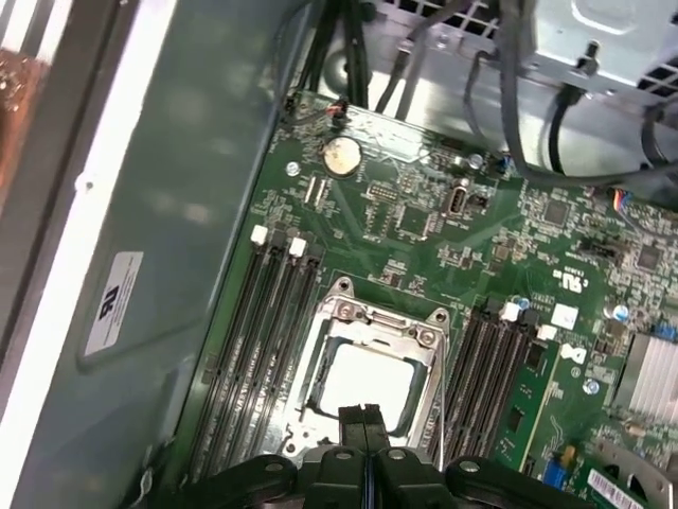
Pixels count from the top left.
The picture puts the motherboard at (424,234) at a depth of two hundred thirty-two millimetres.
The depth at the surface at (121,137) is eighty-one millimetres.
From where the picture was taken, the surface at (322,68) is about two hundred forty-eight millimetres away.
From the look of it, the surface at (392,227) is two hundred thirty-one millimetres from the camera.
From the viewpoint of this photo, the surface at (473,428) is two hundred twenty-eight millimetres away.
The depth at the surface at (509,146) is one hundred ninety-eight millimetres.
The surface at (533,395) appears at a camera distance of two hundred seven millimetres.
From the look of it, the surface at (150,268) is one hundred thirty-eight millimetres from the camera.
